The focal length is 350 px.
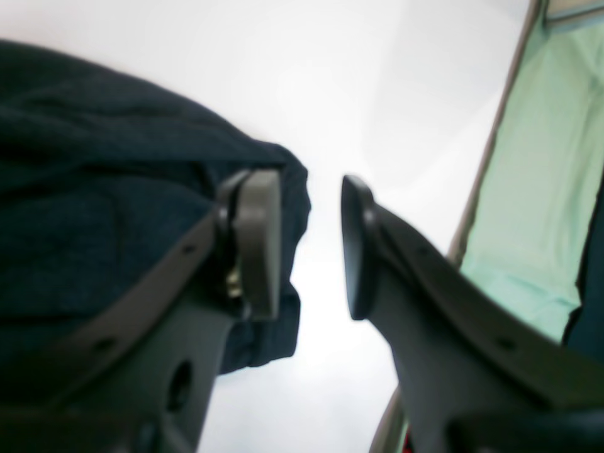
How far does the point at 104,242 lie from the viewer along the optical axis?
15.8 cm

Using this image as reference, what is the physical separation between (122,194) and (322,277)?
130 mm

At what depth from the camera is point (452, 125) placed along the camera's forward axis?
0.28m

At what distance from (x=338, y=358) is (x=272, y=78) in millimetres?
191

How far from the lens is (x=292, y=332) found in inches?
8.57

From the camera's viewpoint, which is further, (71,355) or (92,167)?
(92,167)

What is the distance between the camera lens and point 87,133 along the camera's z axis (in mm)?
147

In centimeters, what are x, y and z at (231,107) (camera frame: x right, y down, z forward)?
(-3.7, -6.3, 18.5)

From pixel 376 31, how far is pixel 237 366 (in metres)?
0.23

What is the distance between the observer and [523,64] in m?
0.33

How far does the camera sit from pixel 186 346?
0.240 feet

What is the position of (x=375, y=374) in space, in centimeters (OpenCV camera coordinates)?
(5.8, 11.7, 27.1)

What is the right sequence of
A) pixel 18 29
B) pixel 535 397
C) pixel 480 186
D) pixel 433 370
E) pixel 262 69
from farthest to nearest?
1. pixel 480 186
2. pixel 262 69
3. pixel 18 29
4. pixel 433 370
5. pixel 535 397

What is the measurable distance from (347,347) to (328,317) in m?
0.03

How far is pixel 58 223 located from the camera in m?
0.15

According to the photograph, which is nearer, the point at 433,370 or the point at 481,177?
the point at 433,370

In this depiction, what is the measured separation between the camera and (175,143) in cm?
16.6

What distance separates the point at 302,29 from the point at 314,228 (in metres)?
0.12

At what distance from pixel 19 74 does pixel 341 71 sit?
0.16 m

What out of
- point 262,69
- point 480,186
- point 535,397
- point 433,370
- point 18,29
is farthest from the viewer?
point 480,186

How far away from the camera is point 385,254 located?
0.08m

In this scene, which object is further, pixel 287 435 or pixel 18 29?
pixel 287 435

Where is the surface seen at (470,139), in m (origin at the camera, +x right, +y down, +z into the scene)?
(0.147, -0.076, 0.298)
